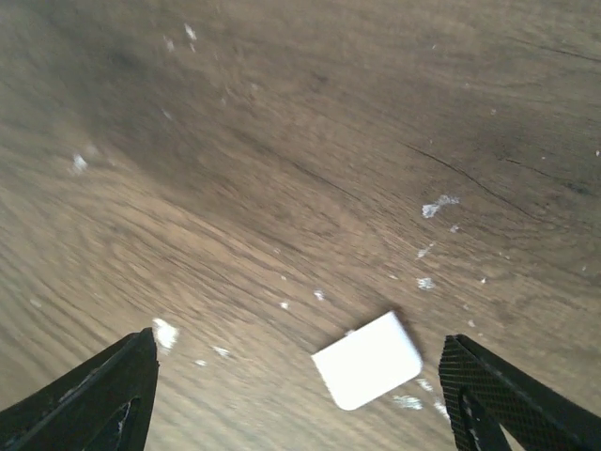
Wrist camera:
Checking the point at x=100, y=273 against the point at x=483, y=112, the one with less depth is the point at x=483, y=112.
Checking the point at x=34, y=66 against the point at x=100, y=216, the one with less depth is the point at x=100, y=216.
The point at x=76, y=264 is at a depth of 28.2 centimeters.
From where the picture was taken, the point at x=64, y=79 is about 32.2 centimeters away.
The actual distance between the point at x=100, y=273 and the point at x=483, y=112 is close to 28.7 centimeters.
